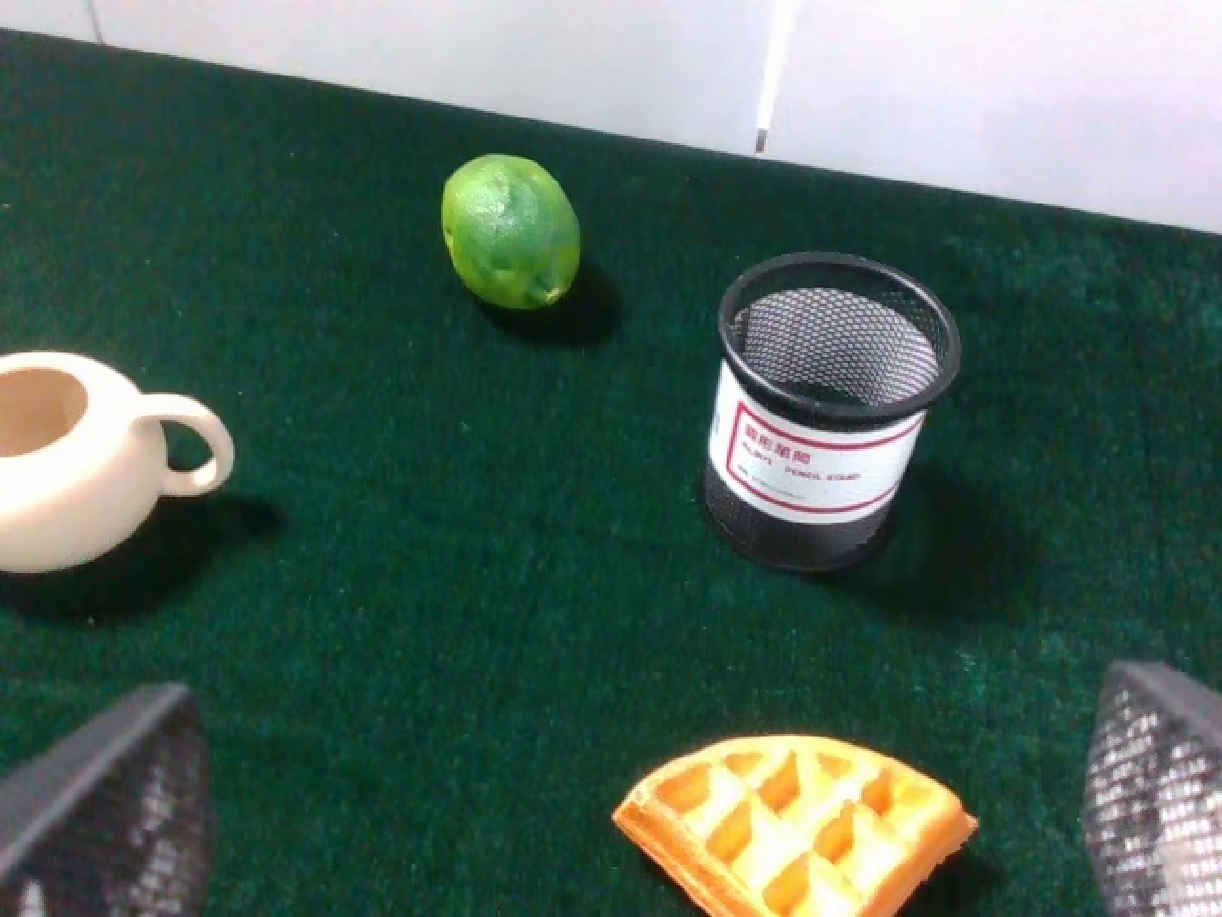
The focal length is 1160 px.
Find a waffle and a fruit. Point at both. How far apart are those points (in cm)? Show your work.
Waffle: at (770, 826), depth ≈ 36.1 cm
Fruit: at (510, 228), depth ≈ 52.8 cm
Gap across the image ≈ 23.8 cm
Depth gap = 52.8 - 36.1 = 16.7 cm
Distance = √(gap across the image² + depth gap²) = √(23.8² + 16.7²) = 29.1 cm
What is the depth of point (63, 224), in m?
0.583
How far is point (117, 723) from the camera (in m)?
0.099
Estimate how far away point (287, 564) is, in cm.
45.5
